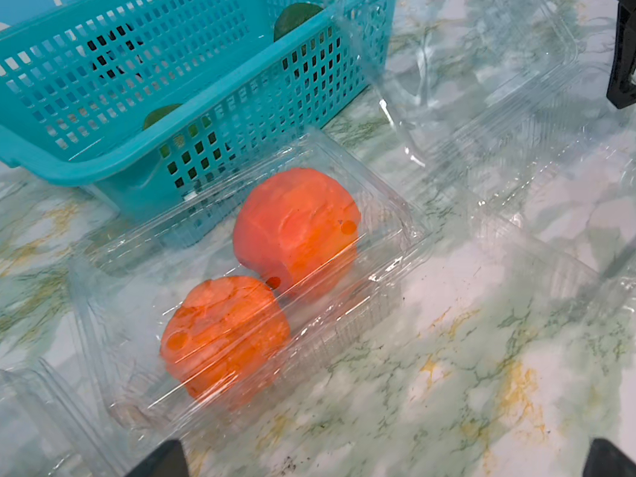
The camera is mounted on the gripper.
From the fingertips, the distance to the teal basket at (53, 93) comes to 44.2 centimetres.
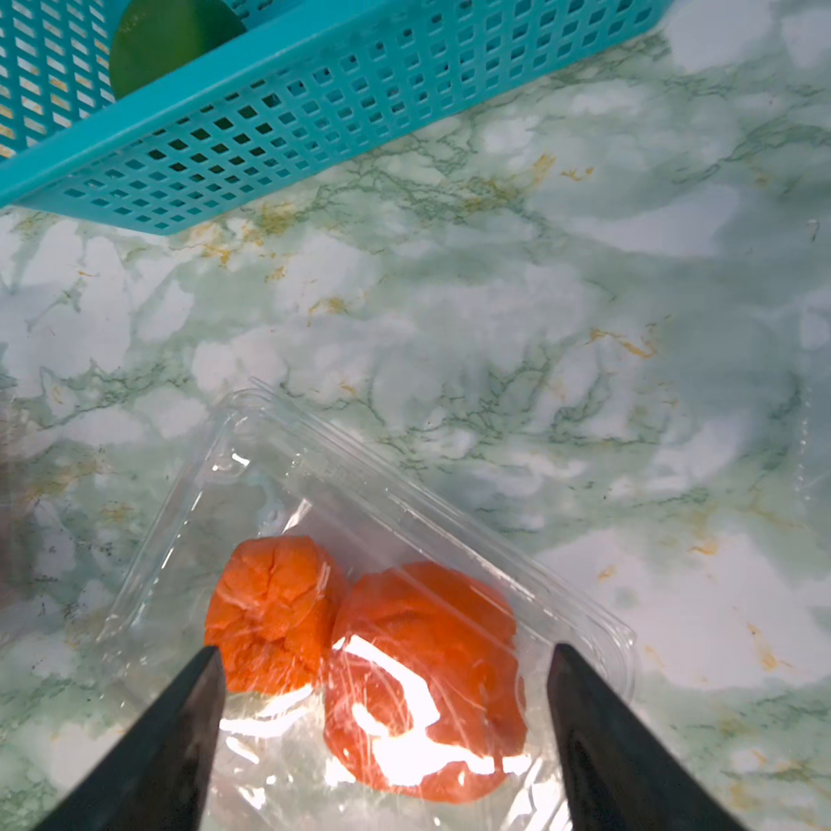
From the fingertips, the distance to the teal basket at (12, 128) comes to 26.9 centimetres.
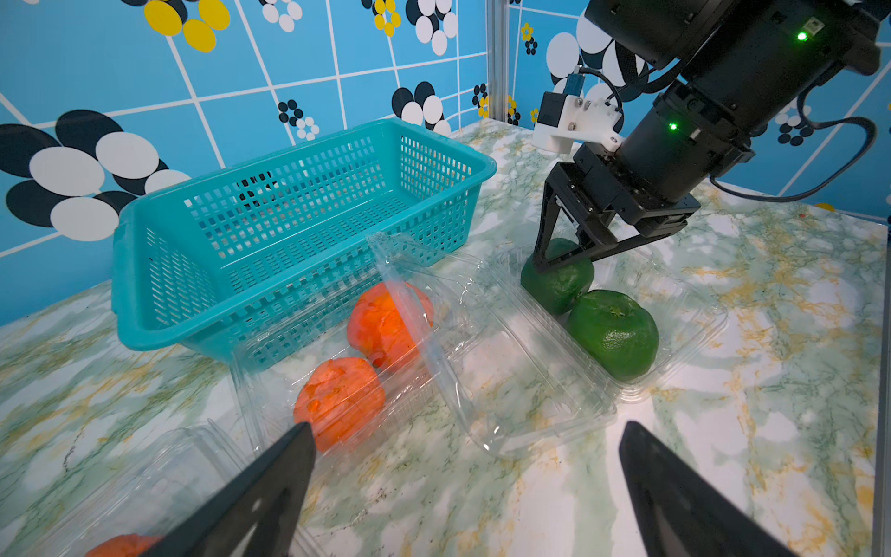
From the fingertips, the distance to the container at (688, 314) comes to 32.6 centimetres.
